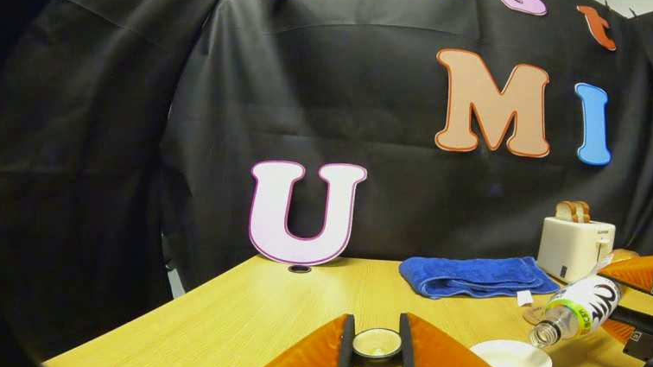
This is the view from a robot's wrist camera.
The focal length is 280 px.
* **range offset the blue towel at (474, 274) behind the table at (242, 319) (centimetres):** 13
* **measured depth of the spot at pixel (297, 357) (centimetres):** 9
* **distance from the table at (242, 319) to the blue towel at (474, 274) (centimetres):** 41
